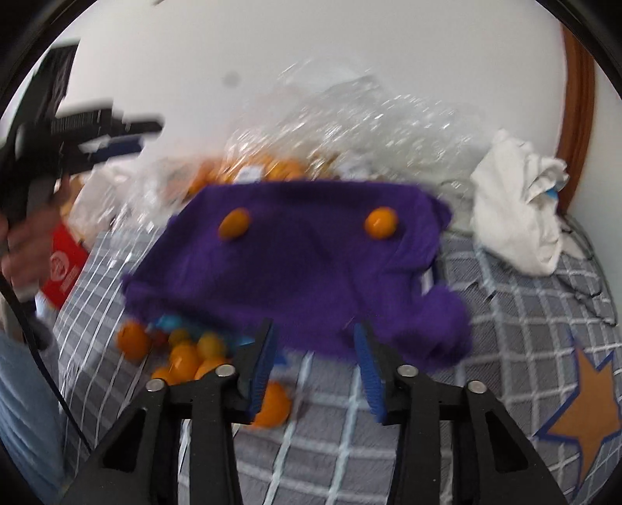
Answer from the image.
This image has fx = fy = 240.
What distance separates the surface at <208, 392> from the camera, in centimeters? 6.3 cm
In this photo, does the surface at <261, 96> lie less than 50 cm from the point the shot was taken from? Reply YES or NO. YES
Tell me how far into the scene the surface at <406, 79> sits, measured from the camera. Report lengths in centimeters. 29.4 cm
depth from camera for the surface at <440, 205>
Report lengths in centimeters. 26.1 cm
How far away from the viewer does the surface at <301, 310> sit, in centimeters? 21.3 cm
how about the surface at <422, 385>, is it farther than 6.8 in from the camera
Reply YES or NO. NO
